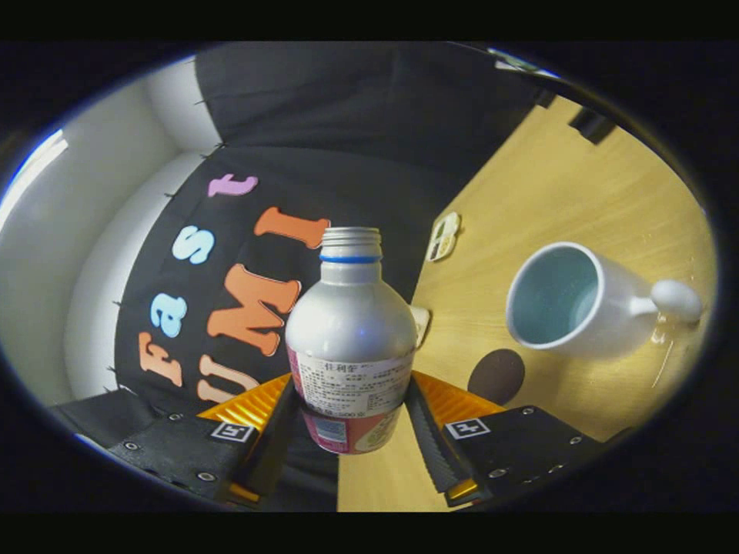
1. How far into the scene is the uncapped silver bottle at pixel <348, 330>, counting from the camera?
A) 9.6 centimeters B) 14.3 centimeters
A
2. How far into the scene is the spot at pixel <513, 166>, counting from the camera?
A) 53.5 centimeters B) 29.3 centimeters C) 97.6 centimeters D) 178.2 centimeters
B
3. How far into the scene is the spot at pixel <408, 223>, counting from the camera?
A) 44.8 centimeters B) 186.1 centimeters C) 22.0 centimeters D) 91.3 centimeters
D
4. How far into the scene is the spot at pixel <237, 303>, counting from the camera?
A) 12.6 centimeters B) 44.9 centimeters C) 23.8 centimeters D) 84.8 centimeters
D
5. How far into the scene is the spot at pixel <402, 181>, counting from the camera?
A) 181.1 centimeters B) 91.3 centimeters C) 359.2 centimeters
B
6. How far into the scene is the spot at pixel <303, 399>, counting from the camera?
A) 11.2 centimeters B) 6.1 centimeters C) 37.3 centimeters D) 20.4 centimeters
A
